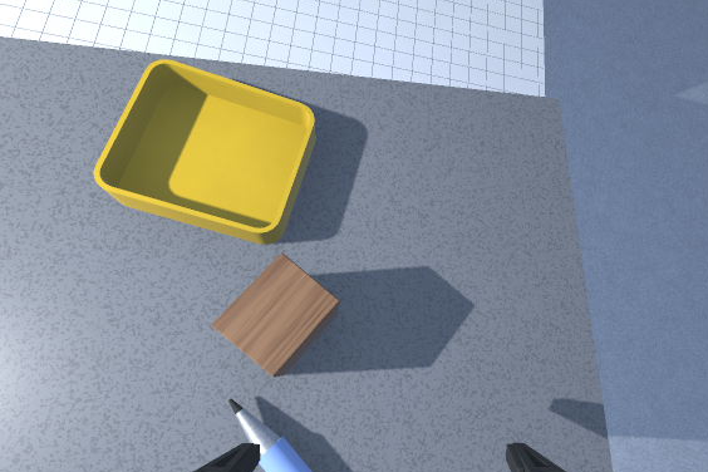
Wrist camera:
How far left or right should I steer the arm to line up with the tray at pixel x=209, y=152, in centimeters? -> left 13.0cm
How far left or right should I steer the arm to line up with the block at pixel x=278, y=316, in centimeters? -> left 5.8cm
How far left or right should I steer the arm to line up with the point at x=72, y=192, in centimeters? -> left 20.8cm
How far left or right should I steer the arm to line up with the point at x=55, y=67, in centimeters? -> left 23.4cm
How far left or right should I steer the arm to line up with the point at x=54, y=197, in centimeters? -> left 21.7cm
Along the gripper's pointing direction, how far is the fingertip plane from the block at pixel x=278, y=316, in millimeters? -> 61mm
